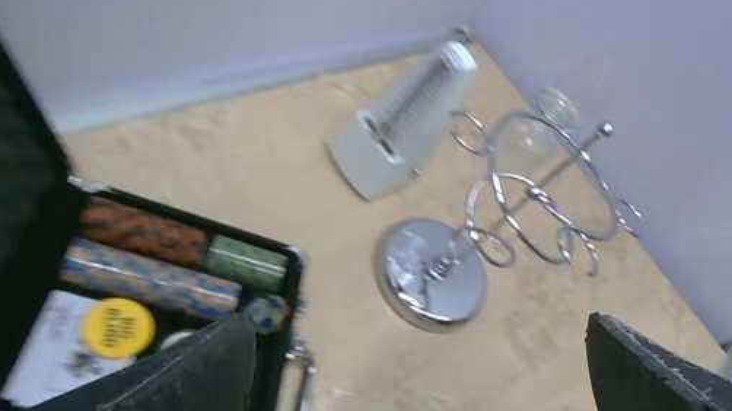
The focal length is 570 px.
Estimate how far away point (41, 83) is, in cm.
52.3
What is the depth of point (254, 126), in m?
0.67
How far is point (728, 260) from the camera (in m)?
0.93
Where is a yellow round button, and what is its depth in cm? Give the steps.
Position in the image: (117, 328)
Endpoints: (118, 298), (118, 357)
Span in pixels = 357 − 298 = 59 px
Actual span ≈ 4.9 cm
Depth = focal length × actual span ÷ span in pixels = 570 × 4.9 ÷ 59 = 47.3 cm
